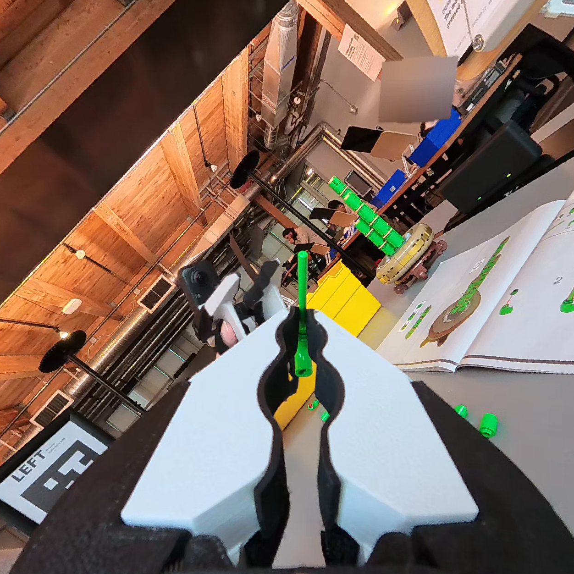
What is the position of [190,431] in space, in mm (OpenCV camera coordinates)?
(-21, 33, 78)

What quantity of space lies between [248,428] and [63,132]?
3536 mm

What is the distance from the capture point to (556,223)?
10.62 inches

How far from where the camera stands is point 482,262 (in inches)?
14.34

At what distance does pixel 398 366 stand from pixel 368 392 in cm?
28.4

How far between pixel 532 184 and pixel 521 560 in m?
0.456

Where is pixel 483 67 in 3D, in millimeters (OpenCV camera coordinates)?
(195, -208, 391)

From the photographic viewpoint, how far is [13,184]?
2904 millimetres

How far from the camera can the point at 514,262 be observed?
0.959ft

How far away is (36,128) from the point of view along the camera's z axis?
118.09 inches

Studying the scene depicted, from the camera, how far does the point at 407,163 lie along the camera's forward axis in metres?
2.767

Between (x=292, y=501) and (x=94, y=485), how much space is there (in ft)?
1.038

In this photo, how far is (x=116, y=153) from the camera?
3.046 meters

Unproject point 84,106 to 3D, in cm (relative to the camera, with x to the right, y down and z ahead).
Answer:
(-148.6, -128.2, 307.5)

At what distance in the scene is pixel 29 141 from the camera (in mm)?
2973

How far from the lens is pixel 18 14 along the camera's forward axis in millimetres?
2923
